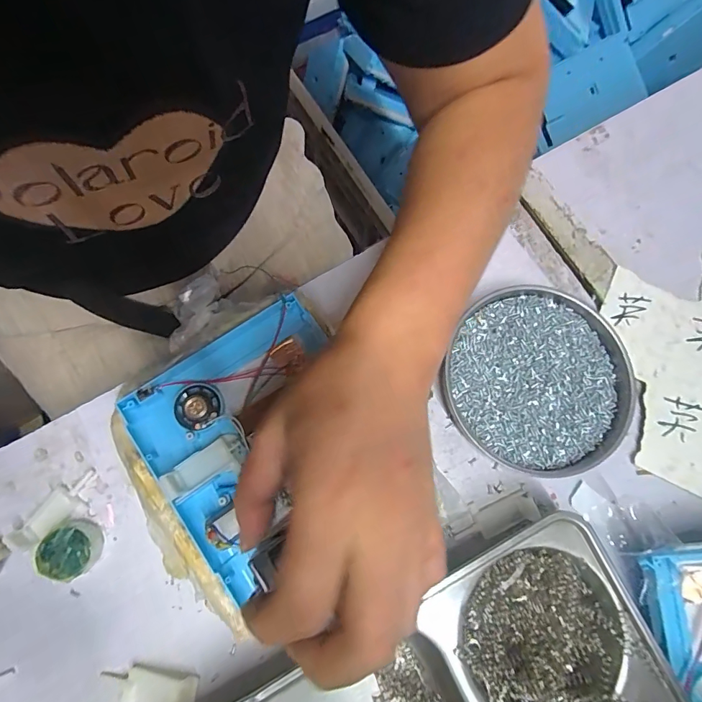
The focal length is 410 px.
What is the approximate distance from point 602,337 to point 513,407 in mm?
89

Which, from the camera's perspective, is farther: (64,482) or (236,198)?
(236,198)

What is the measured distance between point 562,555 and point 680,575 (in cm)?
8.8

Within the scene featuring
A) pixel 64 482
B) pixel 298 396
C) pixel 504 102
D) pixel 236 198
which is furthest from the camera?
pixel 236 198

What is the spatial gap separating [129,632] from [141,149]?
28.8 cm

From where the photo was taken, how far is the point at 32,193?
0.588 feet

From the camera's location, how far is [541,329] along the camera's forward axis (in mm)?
318

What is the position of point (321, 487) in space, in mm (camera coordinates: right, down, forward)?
(-11, 51, 153)

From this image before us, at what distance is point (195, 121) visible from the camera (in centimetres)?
18.4

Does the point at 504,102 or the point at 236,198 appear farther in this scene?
the point at 236,198

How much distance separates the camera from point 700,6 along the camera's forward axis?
23.71 inches

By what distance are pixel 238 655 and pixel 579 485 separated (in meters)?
0.263

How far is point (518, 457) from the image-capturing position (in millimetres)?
294

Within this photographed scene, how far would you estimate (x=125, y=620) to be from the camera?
26.7cm

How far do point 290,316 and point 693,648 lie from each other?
344mm

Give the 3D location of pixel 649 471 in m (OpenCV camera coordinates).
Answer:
(0.223, 0.090, 0.306)

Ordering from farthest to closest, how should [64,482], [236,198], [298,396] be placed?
[236,198] → [64,482] → [298,396]

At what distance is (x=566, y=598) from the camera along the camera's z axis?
0.826 feet

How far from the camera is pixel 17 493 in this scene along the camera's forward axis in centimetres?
27.8

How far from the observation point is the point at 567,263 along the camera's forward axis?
34.5cm

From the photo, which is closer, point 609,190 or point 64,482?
point 64,482

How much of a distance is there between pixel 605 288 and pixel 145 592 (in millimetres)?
409

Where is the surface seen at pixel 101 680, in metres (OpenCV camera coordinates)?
(-0.156, 0.206, 0.257)
